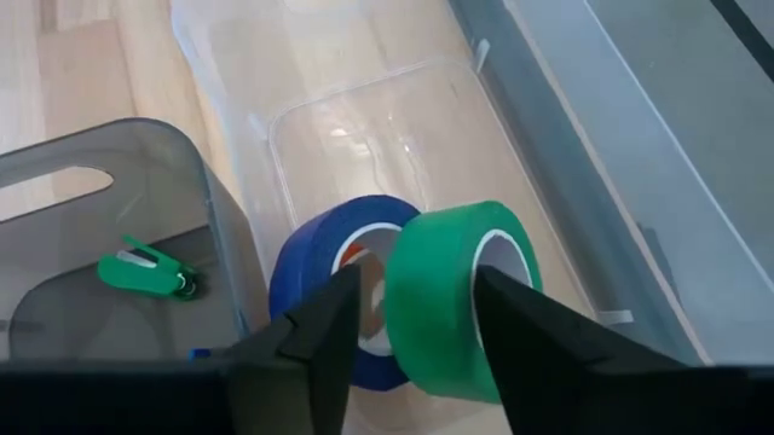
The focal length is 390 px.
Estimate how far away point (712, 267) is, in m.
0.18
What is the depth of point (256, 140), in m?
0.21
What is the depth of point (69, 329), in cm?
18.1
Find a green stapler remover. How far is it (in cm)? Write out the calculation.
Position in the image: (149, 268)
Edge pixels: (108, 255), (193, 296)
Size in the image = √((193 − 108)² + (296 − 255)²) = 94 px
Real size ≈ 4.0 cm
Distance = focal length × real size / size in the image = 390 × 4.0 / 94 = 16.6 cm
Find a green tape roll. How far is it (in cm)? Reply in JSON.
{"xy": [450, 302], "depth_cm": 10.1}
